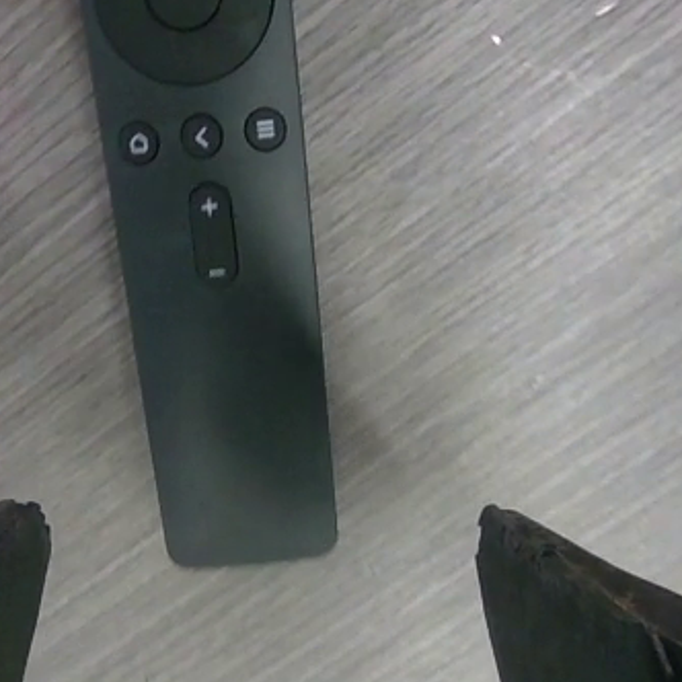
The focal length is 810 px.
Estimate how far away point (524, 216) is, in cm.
16.7
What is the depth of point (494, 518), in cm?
13.7
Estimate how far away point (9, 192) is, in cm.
16.5
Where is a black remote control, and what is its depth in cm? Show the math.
Pixel: (216, 231)
Edge pixels: (119, 247), (311, 228)
Size in the image = √((311 - 119)² + (247 - 228)²) = 193 px
Physical size ≈ 3.7 cm
Distance = focal length · physical size / size in the image = 810 · 3.7 / 193 = 15.5 cm
